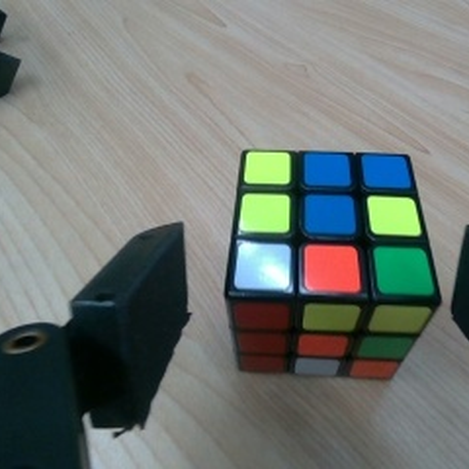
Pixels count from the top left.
**Determine whether the scrambled puzzle cube is narrower than 0.07 m. Yes or no?**
yes

**How far is the scrambled puzzle cube from me, looking through this camera (m)? A rough figure will do. Just the number.**
0.11

